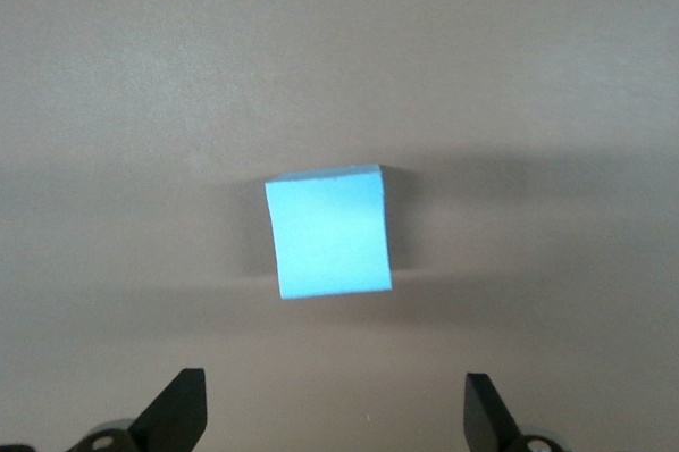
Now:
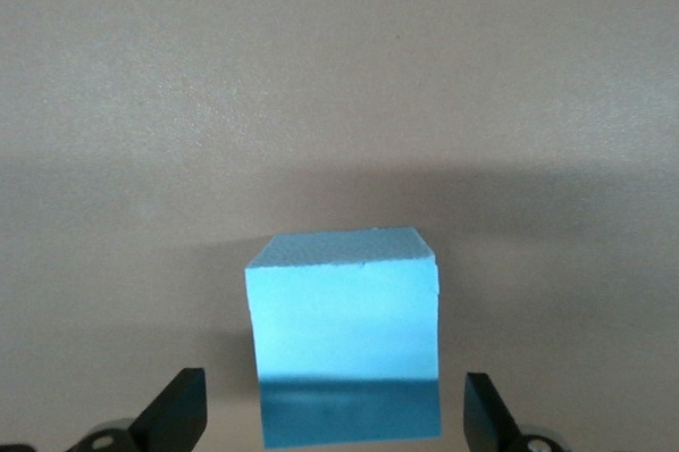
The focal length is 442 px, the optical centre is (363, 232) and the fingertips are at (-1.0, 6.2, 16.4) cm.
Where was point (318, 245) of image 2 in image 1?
[311, 173]
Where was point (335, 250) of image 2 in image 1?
[320, 173]
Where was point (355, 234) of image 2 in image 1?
[337, 168]
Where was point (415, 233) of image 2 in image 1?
[376, 165]
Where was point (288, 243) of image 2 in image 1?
[292, 174]
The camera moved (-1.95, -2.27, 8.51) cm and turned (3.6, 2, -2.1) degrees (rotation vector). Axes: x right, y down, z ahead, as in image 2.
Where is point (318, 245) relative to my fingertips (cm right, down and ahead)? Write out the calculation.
Match in image 1: (311, 173)
Lens distortion: small
Corrected for the turn = (311, 173) rotated by (-3.6, -2, 2.1) degrees = (297, 199)
Parallax in y = 199 − 245 = -46 px
Pixels from centre = 199 − 232 = -33 px
Depth = (focal length × move down − pixels from centre × move ahead) ÷ parallax = (442 × (-2.27) − (-33) × 8.51) ÷ (-46) = (-1003.34 − (-280.83)) ÷ (-46) = -722.51 ÷ (-46) = 15.7 cm
Right of the camera = (x − centre x) × depth ÷ focal length = (318 − 363) × 15.7 ÷ 442 = -1.6 cm
Down from the camera = (y − centre y) × depth ÷ focal length = (245 − 232) × 15.7 ÷ 442 = 0.5 cm
Offset = (right, down, depth) − fingertips = (-1.6, 0.5, 15.7) − (-1.0, 6.2, 16.4) = (-0.6, -5.7, -0.7) cm
Between the fingers? no
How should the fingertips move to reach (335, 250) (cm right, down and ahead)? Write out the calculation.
Match in image 1: (320, 173)
Lens distortion: small
Corrected for the turn = (320, 173) rotated by (-3.6, -2, 2.1) degrees = (306, 199)
Parallax in y = 199 − 250 = -51 px
Pixels from centre = 199 − 232 = -33 px
Depth = (focal length × move down − pixels from centre × move ahead) ÷ parallax = (442 × (-2.27) − (-33) × 8.51) ÷ (-51) = (-1003.34 − (-280.83)) ÷ (-51) = -722.51 ÷ (-51) = 14.2 cm
Right of the camera = (x − centre x) × depth ÷ focal length = (335 − 363) × 14.2 ÷ 442 = -0.9 cm
Down from the camera = (y − centre y) × depth ÷ focal length = (250 − 232) × 14.2 ÷ 442 = 0.6 cm
Offset = (right, down, depth) − fingertips = (-0.9, 0.6, 14.2) − (-1.0, 6.2, 16.4) = (0.1, -5.6, -2.2) cm
Between the fingers? no
